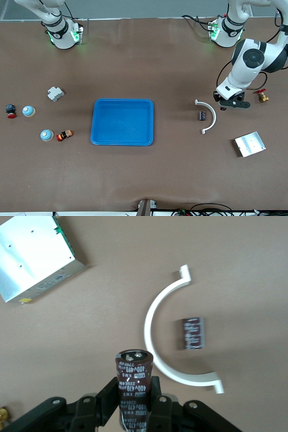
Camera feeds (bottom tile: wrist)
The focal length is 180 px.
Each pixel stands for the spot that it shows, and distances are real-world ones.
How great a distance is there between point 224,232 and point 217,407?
27.9 cm

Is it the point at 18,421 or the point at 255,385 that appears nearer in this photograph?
the point at 18,421

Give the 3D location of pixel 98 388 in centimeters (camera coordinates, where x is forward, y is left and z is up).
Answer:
(30.3, 8.1, -10.9)

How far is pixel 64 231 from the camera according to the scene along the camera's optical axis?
0.286m

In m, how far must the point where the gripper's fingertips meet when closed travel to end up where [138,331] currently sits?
0.136

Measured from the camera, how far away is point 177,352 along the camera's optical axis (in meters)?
0.286

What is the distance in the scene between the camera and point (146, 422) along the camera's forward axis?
0.136m

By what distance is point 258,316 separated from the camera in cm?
27.1

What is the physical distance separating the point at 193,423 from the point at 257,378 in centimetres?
23.5

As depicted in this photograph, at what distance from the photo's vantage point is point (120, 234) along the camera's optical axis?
0.279 m

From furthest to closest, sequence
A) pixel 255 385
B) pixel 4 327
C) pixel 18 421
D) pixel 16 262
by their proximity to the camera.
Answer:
pixel 4 327 > pixel 255 385 > pixel 16 262 > pixel 18 421

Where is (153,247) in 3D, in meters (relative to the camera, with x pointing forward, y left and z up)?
(0.277, -0.012, 0.126)

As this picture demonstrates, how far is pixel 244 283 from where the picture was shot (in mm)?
269

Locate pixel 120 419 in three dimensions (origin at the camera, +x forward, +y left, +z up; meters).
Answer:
(0.139, 0.021, -0.075)

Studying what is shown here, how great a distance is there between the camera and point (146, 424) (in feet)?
0.446

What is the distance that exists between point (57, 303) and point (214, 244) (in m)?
0.273

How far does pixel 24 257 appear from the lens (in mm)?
257

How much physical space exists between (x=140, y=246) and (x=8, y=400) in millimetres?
364

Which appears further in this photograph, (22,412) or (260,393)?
(22,412)

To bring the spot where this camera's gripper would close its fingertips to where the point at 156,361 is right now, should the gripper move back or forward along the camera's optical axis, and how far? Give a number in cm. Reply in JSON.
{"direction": "forward", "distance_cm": 10.1}

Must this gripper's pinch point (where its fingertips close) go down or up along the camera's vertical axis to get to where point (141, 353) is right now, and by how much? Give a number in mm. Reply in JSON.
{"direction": "up", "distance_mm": 40}

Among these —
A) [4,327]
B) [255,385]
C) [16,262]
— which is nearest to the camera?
[16,262]

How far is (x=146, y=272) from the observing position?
0.281 m

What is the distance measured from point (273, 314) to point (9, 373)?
0.462 metres

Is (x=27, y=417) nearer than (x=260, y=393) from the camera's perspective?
Yes

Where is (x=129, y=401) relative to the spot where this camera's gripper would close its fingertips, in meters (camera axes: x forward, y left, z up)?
(-0.033, 0.002, 0.005)

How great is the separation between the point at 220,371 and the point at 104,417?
237mm
